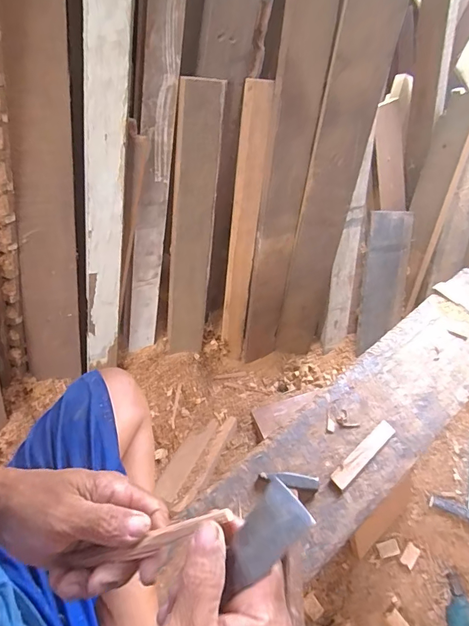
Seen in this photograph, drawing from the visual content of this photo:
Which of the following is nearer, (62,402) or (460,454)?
(62,402)

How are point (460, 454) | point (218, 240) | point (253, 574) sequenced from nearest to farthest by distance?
point (253, 574) → point (218, 240) → point (460, 454)

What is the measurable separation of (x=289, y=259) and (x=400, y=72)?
695 millimetres

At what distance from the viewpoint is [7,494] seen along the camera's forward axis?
0.297 m

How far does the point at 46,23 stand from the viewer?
1.863 ft

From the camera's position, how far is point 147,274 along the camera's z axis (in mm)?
993

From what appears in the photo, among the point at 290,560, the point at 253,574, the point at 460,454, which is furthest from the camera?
the point at 460,454

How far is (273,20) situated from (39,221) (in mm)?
656

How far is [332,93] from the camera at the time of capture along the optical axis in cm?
86.4

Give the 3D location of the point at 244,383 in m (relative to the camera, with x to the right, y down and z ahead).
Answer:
(0.029, 0.215, 1.262)

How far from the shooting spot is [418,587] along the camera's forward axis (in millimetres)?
1124

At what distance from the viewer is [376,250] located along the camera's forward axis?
1.281 m

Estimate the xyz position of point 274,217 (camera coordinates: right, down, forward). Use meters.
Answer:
(0.101, -0.247, 1.015)

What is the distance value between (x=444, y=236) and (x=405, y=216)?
0.130 meters

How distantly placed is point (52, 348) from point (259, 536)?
0.824 meters

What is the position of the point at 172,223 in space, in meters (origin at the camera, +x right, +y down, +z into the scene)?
(-0.151, -0.220, 0.959)

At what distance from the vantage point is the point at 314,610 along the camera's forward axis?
42.32 inches

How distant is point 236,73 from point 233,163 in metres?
0.203

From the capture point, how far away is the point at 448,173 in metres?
1.179

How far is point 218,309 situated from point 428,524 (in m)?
0.860

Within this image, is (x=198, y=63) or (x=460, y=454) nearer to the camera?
(x=198, y=63)

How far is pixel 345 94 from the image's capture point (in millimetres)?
864

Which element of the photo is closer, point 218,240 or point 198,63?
point 198,63
